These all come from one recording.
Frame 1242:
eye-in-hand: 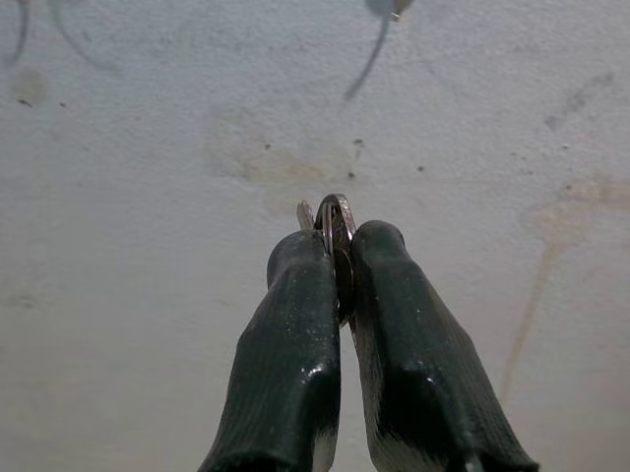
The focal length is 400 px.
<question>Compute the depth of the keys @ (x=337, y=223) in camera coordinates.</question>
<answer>That's 100mm.</answer>
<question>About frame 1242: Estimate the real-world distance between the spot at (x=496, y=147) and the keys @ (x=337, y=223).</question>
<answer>Straight line: 228mm.</answer>
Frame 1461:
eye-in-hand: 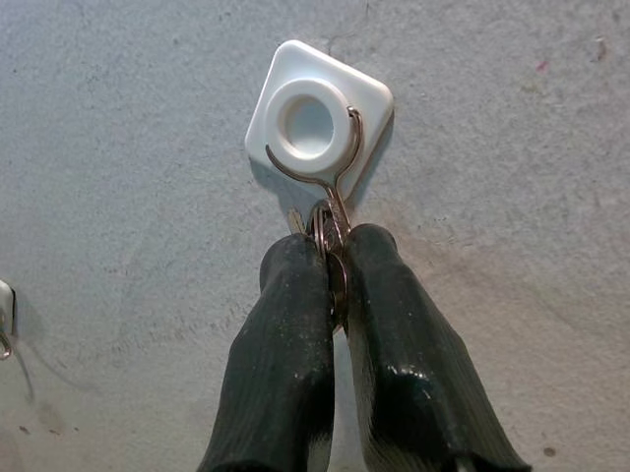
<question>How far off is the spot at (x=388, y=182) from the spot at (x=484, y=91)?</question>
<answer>Around 36mm.</answer>
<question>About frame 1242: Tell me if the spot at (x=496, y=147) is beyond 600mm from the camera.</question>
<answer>no</answer>
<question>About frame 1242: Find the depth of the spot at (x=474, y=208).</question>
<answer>304mm or so.</answer>
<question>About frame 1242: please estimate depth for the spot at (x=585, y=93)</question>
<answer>It's about 265mm away.</answer>
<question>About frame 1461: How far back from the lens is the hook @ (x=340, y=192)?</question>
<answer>I'd say 128mm.</answer>
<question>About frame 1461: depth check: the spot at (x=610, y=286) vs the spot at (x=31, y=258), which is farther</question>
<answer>Looks like the spot at (x=31, y=258).</answer>
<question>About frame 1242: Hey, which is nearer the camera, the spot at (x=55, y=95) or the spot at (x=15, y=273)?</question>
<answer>I'd say the spot at (x=55, y=95).</answer>
